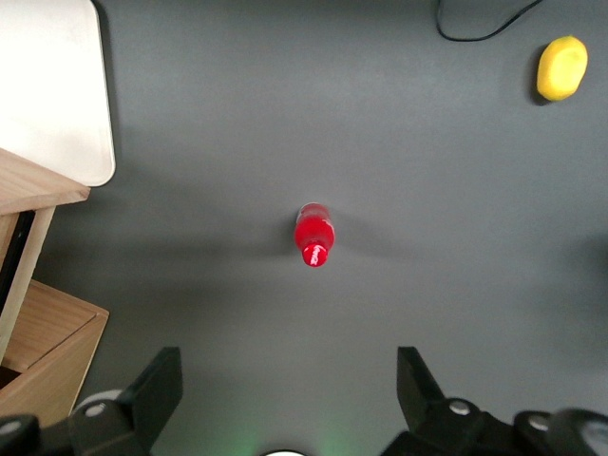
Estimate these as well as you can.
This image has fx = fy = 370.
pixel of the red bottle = (x=313, y=235)
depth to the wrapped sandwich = no wrapped sandwich in this image
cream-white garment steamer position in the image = cream-white garment steamer not found
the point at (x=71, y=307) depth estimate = 586 millimeters
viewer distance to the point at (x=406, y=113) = 546 millimeters
